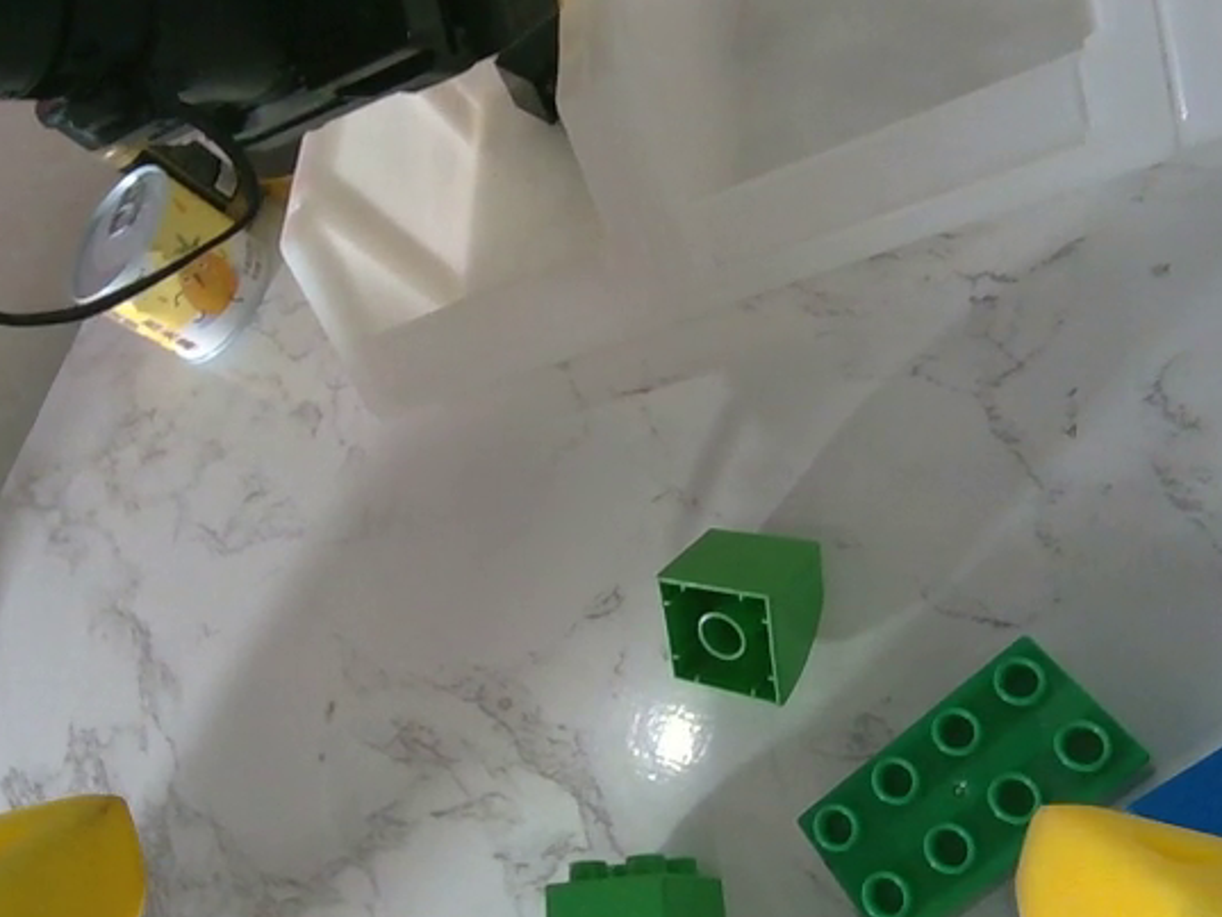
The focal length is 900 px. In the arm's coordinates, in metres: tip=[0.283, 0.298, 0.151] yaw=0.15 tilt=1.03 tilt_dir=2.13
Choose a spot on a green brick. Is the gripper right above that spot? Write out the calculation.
Green brick: at (918, 836)
Where the gripper would land: (901, 905)
Offset right in the image ≈ 0.006 m
Offset up in the image ≈ 0.013 m
Image right, in the arm's axes = (cos(yaw), sin(yaw)) = (cos(0.15), sin(0.15)) = (0.989, 0.149)
Image up, in the arm's axes = (-sin(yaw), cos(yaw)) = (-0.149, 0.989)
Move = offset right × image right + offset up × image up = 0.006 × (0.989, 0.149) + 0.013 × (-0.149, 0.989) = (0.004, 0.014) m
Target = tip + move = (0.283, 0.298) + (0.004, 0.014) = (0.287, 0.312) m
Distance to move = √(0.004² + 0.014²) = 0.015 m
Lined up (within 0.02 m)? 0.015 < 0.02, so yes
